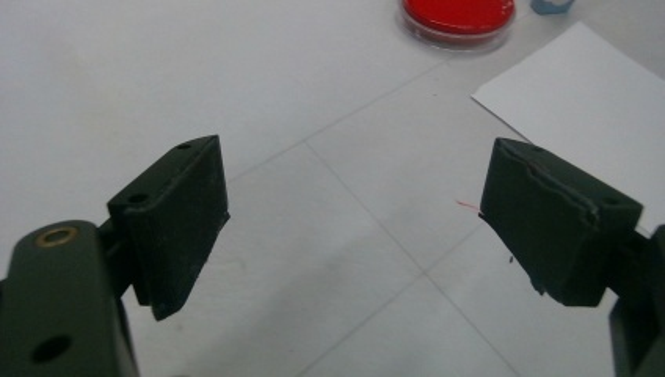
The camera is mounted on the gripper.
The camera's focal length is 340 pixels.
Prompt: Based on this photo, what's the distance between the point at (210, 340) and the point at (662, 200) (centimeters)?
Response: 21.7

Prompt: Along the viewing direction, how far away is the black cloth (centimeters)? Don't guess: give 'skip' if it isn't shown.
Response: skip

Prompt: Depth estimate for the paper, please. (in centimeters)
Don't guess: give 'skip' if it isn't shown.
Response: 19.6

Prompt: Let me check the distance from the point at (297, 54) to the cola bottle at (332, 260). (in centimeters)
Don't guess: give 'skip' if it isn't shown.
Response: skip

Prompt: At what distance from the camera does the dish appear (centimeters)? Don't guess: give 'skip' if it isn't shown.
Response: 22.4

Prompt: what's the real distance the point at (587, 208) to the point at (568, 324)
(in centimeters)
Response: 9.2

